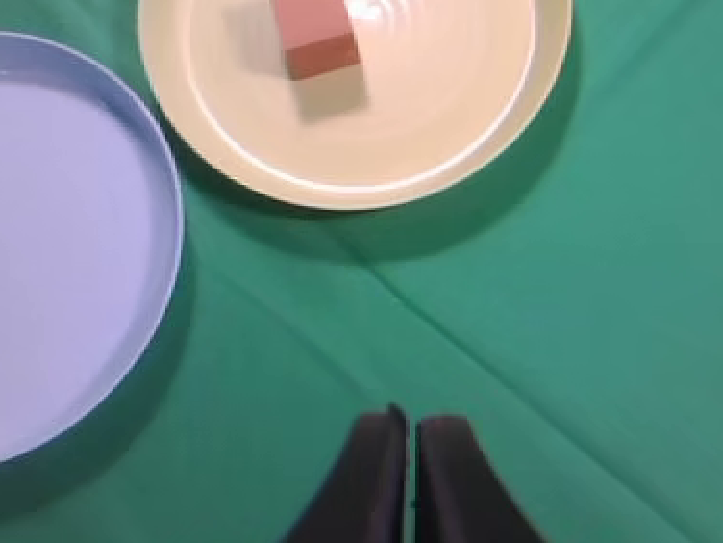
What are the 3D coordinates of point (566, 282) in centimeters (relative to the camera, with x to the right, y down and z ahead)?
(9.0, 0.5, 41.4)

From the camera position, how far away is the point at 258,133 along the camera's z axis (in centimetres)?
42.6

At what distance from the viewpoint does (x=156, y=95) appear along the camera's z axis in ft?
1.387

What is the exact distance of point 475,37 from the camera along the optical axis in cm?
42.7

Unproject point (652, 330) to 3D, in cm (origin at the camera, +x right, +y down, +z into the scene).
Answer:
(12.6, 2.5, 40.5)

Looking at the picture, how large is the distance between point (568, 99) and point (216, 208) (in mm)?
171

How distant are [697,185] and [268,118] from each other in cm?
19.7

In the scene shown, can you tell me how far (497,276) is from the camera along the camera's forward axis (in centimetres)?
41.6

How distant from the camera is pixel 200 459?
40.4cm

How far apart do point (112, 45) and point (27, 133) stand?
59 mm

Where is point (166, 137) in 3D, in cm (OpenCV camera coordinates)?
(-9.1, -6.3, 44.3)

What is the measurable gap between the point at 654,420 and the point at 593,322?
47 millimetres

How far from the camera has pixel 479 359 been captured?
40.6 cm

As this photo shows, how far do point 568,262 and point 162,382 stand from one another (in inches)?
7.24

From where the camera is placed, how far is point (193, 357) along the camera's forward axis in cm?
41.6

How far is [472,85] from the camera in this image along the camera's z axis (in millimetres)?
421

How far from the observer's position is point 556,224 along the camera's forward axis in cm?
42.0

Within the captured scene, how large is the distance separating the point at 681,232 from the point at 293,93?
186 mm
